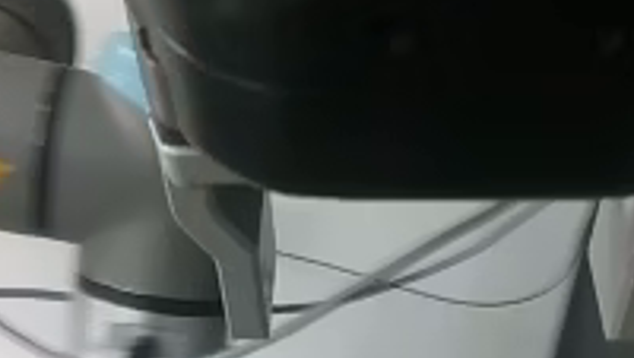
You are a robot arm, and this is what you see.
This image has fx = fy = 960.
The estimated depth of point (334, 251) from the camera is 1.24 m.
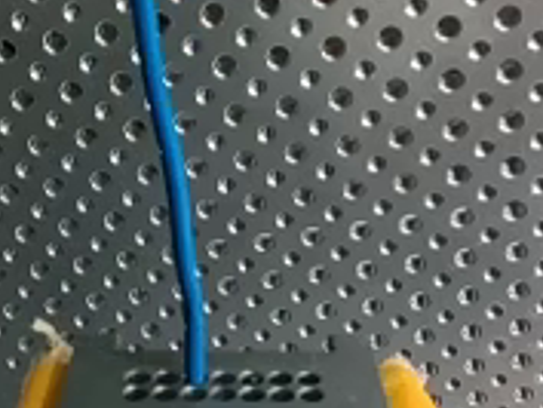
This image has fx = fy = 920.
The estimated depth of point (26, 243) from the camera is 0.38 m.
